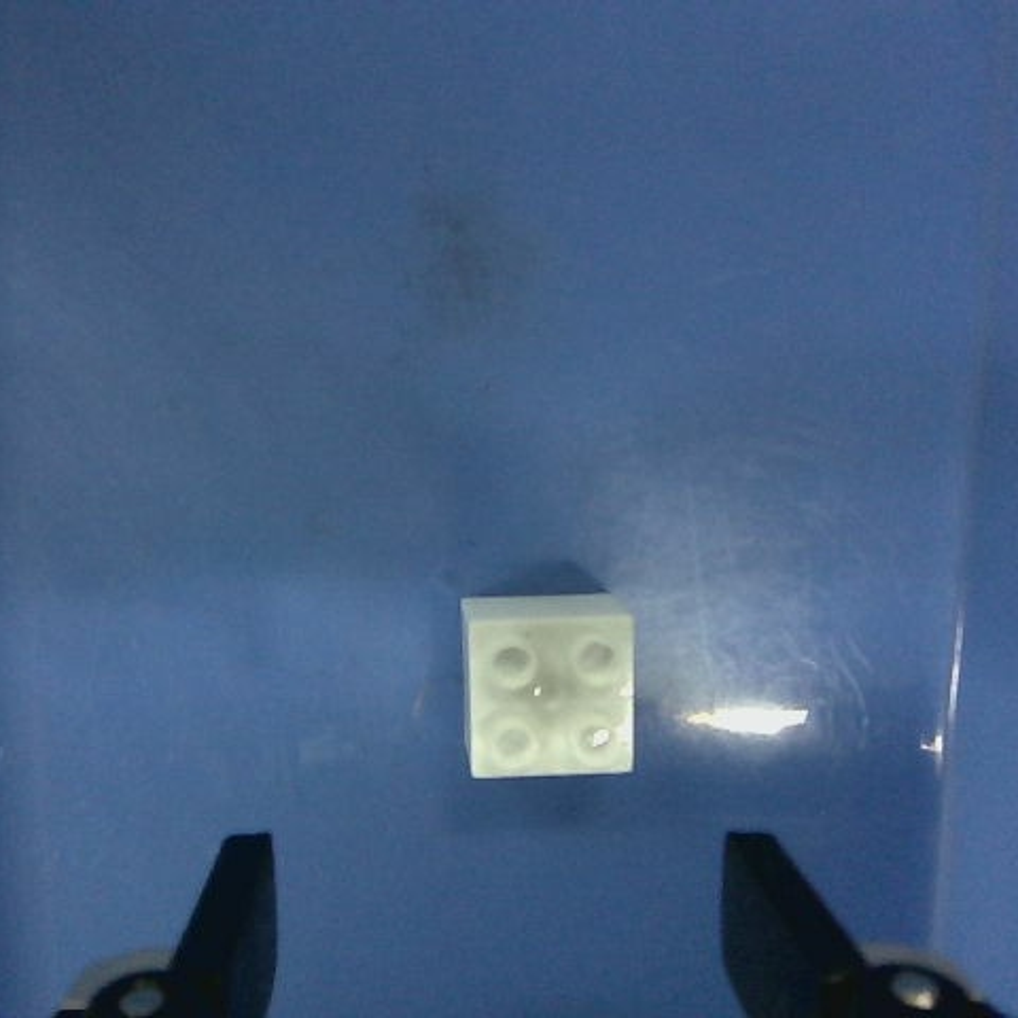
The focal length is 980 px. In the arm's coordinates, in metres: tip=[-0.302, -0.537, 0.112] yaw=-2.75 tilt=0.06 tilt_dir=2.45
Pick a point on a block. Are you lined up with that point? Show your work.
Block: pixel (548, 658)
Going straight down, the gripper lands at: (489, 785)
Offset right in the image ≈ 0.011 m
Offset up in the image ≈ 0.025 m
Image right, in the arm's axes = (cos(yaw), sin(yaw)) = (cos(-2.75), sin(-2.75)) = (-0.924, -0.382)
Image up, in the arm's axes = (-sin(yaw), cos(yaw)) = (0.382, -0.924)
Move = offset right · image right + offset up · image up = 0.011 · (-0.924, -0.382) + 0.025 · (0.382, -0.924) = (-0.001, -0.027) m
New position = tip + move = (-0.302, -0.537) + (-0.001, -0.027) = (-0.303, -0.564) m
Length of the move = √((-0.001)² + (-0.027)²) = 0.027 m
Lined up (within 0.02 m)? 0.027 ≥ 0.02, so no
